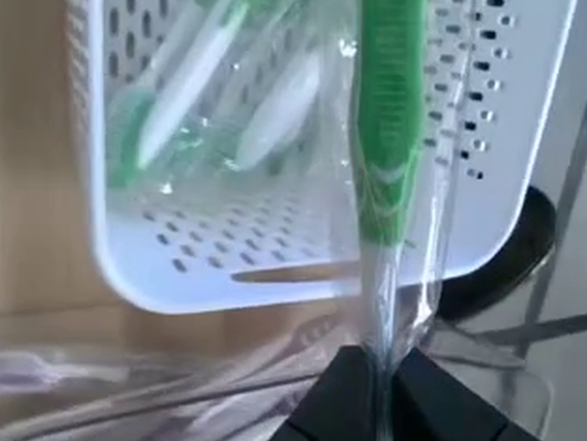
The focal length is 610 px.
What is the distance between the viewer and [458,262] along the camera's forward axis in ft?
0.72

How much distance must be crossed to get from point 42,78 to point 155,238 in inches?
2.93

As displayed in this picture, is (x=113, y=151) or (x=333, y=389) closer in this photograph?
(x=333, y=389)

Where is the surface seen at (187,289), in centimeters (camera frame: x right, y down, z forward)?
(-2.9, 1.9, 16.9)

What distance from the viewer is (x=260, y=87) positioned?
0.714ft

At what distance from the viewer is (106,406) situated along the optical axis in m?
0.24

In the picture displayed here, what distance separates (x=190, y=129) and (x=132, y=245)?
0.06m

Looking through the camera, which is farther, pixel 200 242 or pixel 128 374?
pixel 128 374

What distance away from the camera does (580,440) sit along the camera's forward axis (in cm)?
238.7

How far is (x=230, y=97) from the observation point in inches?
8.45

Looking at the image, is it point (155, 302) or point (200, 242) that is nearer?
point (155, 302)

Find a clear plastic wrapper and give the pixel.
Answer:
[382,95]

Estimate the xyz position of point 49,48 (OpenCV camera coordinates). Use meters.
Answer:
(-0.080, -0.056, 0.209)

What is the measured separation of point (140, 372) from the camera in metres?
0.25

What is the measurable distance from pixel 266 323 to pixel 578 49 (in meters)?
1.57

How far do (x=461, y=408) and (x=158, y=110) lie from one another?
0.16 m

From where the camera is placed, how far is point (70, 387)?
0.770 feet

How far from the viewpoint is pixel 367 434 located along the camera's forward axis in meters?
0.07
